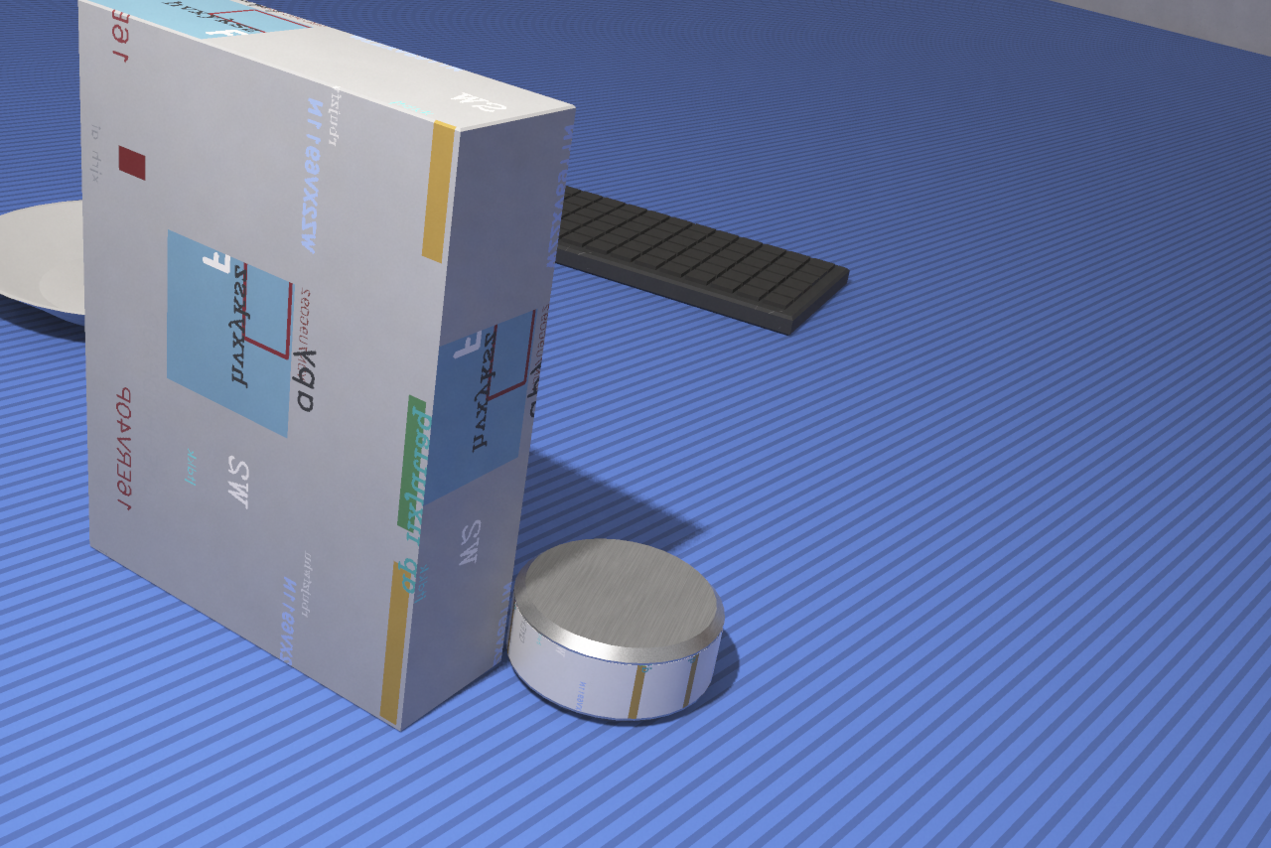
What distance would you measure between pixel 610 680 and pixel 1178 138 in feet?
4.666

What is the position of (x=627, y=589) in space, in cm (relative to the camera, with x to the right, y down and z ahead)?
(-0.3, 6.6, 56.0)

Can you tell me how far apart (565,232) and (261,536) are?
0.507 m

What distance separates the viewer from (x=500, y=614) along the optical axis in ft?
1.797

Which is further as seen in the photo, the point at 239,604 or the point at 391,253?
the point at 239,604

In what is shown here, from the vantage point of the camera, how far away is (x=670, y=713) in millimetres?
543

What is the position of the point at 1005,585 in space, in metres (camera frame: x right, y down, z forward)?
(0.179, 0.078, 0.679)

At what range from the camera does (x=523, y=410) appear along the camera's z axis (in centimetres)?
50.6

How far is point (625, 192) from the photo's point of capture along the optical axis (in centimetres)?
115.8

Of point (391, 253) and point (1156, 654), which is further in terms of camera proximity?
point (1156, 654)

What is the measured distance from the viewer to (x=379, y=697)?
1.692 ft

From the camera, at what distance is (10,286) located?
2.561ft

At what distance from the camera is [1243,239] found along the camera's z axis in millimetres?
1325

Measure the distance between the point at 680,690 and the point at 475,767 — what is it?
85mm

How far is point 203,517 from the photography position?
541 millimetres

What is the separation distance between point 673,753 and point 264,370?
0.206 m

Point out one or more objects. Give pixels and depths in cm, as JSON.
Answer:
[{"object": "can", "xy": [614, 630], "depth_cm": 53.4}]
